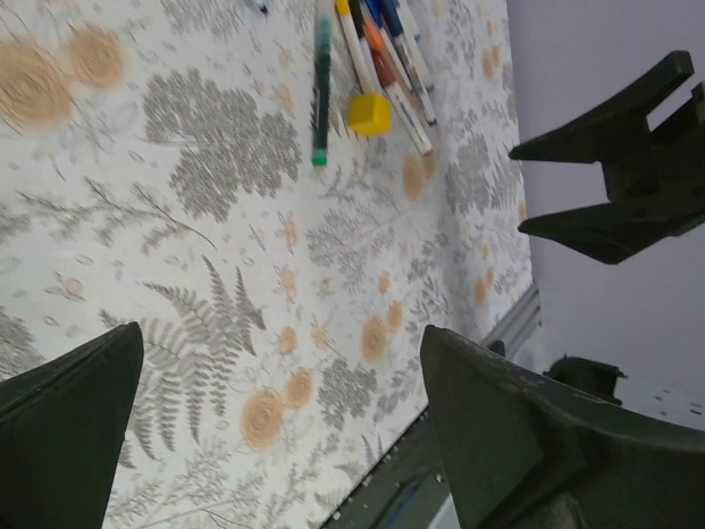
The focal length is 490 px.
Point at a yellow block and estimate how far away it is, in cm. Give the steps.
Location: (369, 116)
Endpoints: (368, 93), (368, 135)
Size in pixels = 135 - 93 = 42 px
True size: about 3.3 cm
Depth = focal length * true size / size in pixels = 490 * 3.3 / 42 = 38.5 cm
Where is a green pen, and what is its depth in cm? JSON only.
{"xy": [325, 99], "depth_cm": 37.3}
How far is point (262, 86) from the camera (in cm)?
33.2
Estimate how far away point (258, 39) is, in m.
0.328
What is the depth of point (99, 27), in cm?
24.4
